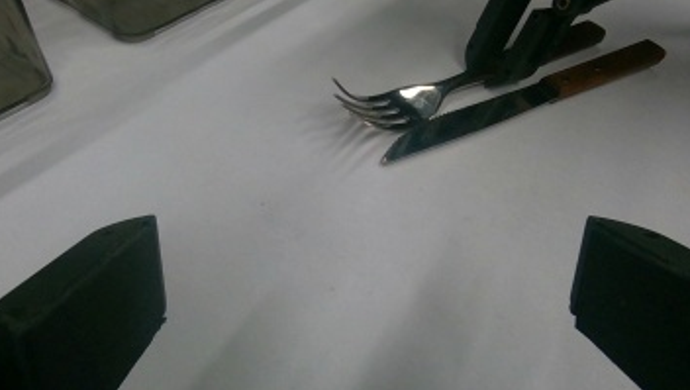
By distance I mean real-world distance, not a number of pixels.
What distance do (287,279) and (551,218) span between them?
11.1cm

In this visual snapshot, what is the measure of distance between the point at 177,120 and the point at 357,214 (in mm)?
82

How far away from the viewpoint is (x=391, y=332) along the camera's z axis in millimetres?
133

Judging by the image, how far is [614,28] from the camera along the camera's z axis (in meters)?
0.294

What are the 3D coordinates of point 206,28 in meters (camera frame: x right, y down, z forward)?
(-0.069, -0.083, 0.210)

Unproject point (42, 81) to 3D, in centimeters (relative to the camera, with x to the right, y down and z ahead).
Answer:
(-11.7, -4.4, 15.9)

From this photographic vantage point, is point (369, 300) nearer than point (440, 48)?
Yes

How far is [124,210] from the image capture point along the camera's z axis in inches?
5.52

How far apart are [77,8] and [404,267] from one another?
0.190 meters

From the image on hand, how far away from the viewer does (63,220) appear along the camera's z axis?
13.4 cm

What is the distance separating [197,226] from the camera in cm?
14.2

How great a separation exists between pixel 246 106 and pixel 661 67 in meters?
0.260

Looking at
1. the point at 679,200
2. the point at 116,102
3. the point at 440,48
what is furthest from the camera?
the point at 440,48

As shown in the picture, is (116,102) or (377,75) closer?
(116,102)

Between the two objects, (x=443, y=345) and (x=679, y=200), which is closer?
(x=443, y=345)

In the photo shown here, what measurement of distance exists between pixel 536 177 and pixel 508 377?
9.2cm

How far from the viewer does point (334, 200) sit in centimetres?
16.0

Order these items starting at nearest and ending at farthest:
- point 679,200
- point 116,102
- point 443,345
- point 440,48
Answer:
point 443,345 → point 116,102 → point 679,200 → point 440,48

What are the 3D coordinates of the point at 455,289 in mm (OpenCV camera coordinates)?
(38, 32, 147)

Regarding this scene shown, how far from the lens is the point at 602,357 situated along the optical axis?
142 mm

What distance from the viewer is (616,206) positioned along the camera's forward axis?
0.188 metres

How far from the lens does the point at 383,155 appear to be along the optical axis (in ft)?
0.588
